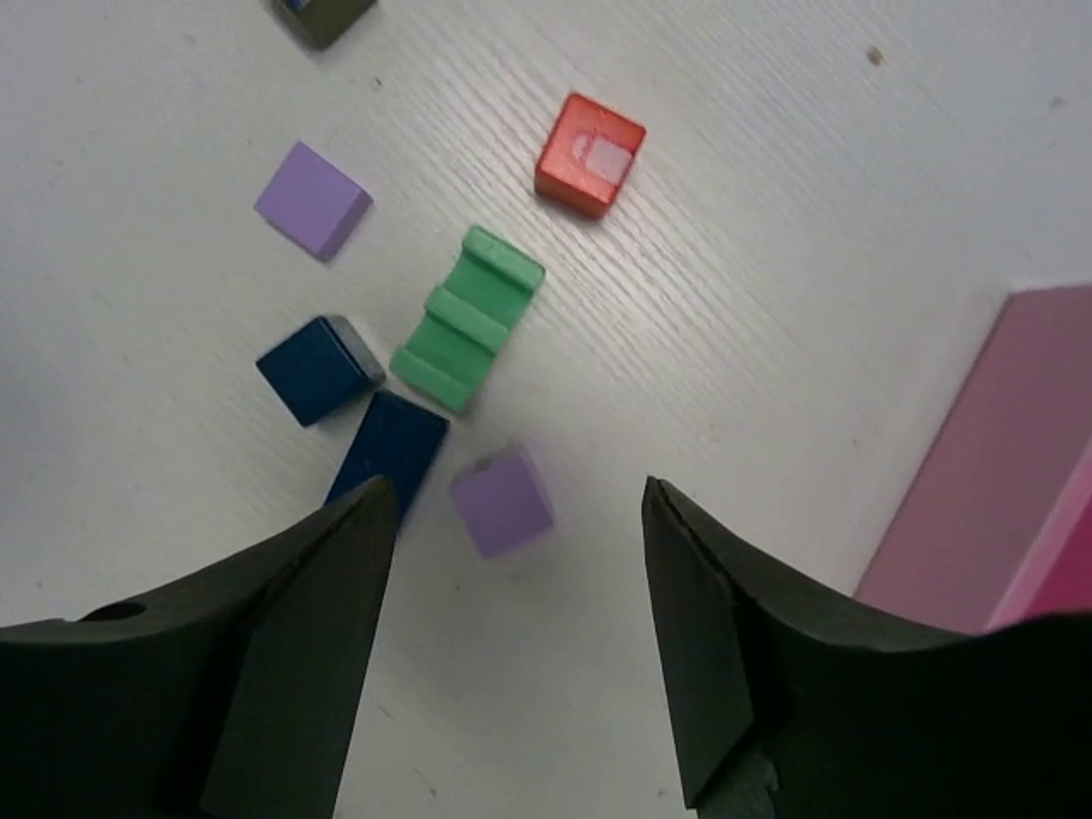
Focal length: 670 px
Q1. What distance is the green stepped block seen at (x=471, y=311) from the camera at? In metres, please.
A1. Roughly 0.232 m from the viewpoint.

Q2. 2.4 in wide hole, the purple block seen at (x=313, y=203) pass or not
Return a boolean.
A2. True

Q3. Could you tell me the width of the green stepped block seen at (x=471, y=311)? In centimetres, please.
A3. Just about 3.0 cm.

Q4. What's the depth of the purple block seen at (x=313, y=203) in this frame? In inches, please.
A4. That's 9.4 in.

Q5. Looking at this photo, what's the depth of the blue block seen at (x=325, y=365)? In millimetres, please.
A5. Close to 233 mm.

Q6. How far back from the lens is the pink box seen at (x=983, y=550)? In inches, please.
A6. 8.7 in, roughly.

